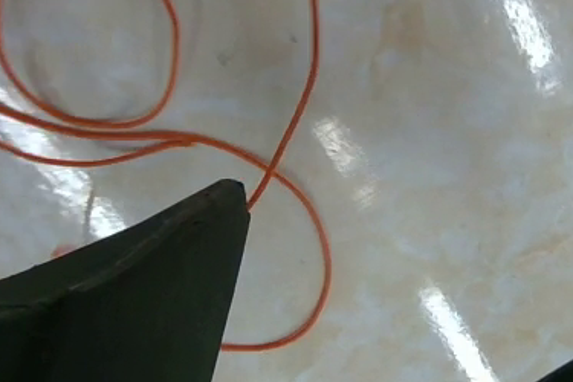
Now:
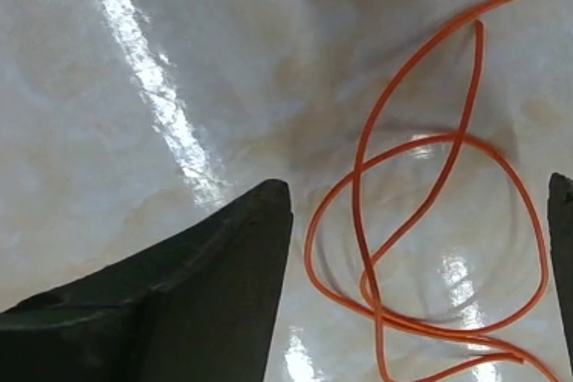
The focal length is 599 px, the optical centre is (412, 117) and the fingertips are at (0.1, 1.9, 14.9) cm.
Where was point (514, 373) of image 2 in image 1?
[207, 164]
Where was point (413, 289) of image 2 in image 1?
[64, 88]
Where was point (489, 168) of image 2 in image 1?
out of view
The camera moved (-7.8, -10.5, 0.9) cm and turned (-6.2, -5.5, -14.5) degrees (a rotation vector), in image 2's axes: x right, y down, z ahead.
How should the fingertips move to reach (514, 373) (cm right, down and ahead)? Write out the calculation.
Match in image 1: (207, 164)
Lens distortion: small
Corrected for the turn = (207, 164) rotated by (6.2, 5.5, 14.5) degrees = (272, 55)
Parallax in y = 55 - 373 = -318 px
Pixels from centre = 55 - 117 = -62 px
Depth = (focal length * move down - pixels from centre * move ahead) / parallax = (599 * (-10.5) - (-62) * 0.9) / (-318) = (-6289.5 - (-55.8)) / (-318) = -6233.7 / (-318) = 19.6 cm
Right of the camera = (x - centre x) * depth / focal length = (514 - 412) * 19.6 / 599 = 3.3 cm
Down from the camera = (y - centre y) * depth / focal length = (373 - 117) * 19.6 / 599 = 8.4 cm
From the fingertips = (right, down, depth) - fingertips = (3.3, 8.4, 19.6) - (0.1, 1.9, 14.9) = (3.2, 6.5, 4.7) cm
Is that point where the fingertips would close? no
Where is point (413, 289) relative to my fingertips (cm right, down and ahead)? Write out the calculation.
Match in image 1: (64, 88)
Lens distortion: small
Corrected for the turn = (64, 88) rotated by (6.2, 5.5, 14.5) degrees = (156, -51)
Parallax in y = -51 - 289 = -340 px
Pixels from centre = -51 - 117 = -168 px
Depth = (focal length * move down - pixels from centre * move ahead) / parallax = (599 * (-10.5) - (-168) * 0.9) / (-340) = (-6289.5 - (-151.2)) / (-340) = -6138.3 / (-340) = 18.1 cm
Right of the camera = (x - centre x) * depth / focal length = (413 - 412) * 18.1 / 599 = 0.0 cm
Down from the camera = (y - centre y) * depth / focal length = (289 - 117) * 18.1 / 599 = 5.2 cm
From the fingertips = (right, down, depth) - fingertips = (0.0, 5.2, 18.1) - (0.1, 1.9, 14.9) = (-0.1, 3.3, 3.2) cm
Is that point where the fingertips would close? no
